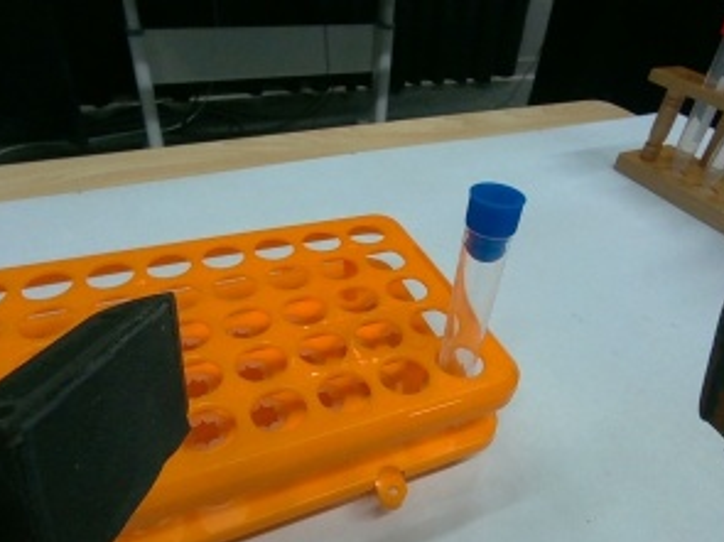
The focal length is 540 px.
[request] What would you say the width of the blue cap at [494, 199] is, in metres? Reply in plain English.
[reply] The blue cap at [494, 199] measures 0.014 metres across.
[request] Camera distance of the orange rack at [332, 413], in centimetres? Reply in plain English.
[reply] From the viewpoint of this photo, the orange rack at [332, 413] is 17.3 centimetres away.
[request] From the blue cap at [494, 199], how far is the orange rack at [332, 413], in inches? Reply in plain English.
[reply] Taking depth into account, the blue cap at [494, 199] and the orange rack at [332, 413] are 3.3 inches apart.
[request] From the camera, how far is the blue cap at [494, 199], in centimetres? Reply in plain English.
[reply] Seen from the camera, the blue cap at [494, 199] lies at a depth of 15.3 centimetres.
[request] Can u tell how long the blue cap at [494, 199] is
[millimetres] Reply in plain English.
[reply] The actual length of the blue cap at [494, 199] is close to 23 millimetres.
